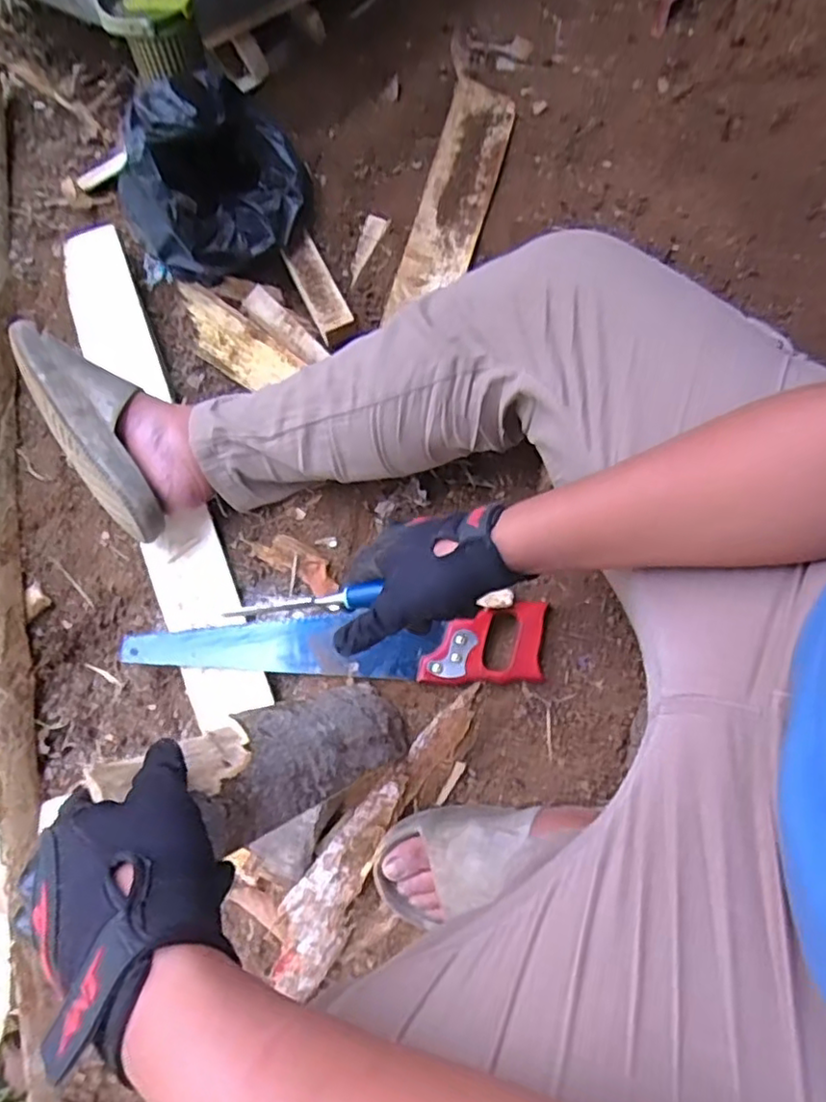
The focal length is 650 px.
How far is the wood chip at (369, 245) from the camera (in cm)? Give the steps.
Edges: (385, 218), (350, 288)
True size ≈ 10.3 cm
Size in pixels = √((385 − 350)² + (288 − 218)²) = 78 px
Depth = focal length × true size ÷ size in pixels = 650 × 10.3 ÷ 78 = 85.8 cm
